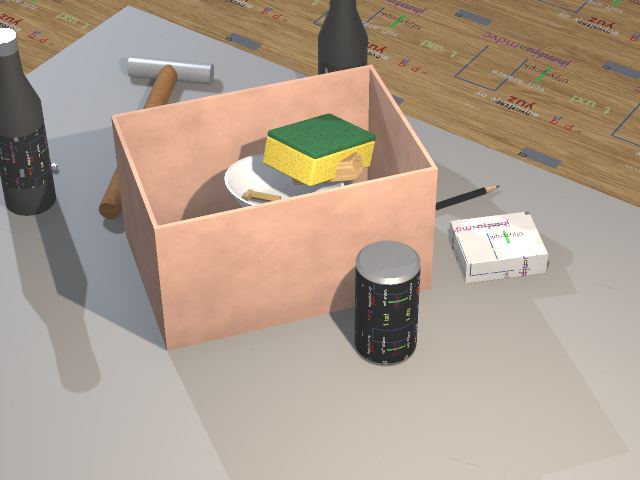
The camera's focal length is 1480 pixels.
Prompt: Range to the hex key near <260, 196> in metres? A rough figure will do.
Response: 1.6 m

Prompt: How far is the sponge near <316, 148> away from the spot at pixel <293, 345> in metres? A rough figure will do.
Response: 0.2 m

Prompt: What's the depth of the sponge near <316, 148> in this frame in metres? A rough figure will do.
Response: 1.6 m

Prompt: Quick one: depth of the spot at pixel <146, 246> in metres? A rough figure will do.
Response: 1.6 m

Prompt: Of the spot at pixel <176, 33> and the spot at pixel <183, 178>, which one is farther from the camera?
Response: The spot at pixel <176, 33>

